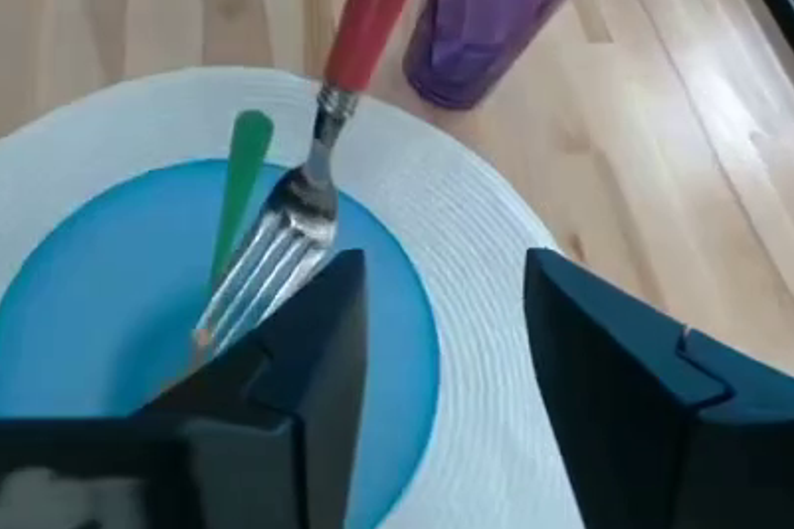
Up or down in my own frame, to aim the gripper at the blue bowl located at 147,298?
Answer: down
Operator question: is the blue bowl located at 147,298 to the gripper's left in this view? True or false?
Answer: true
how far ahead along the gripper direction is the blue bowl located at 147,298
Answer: 165 millimetres
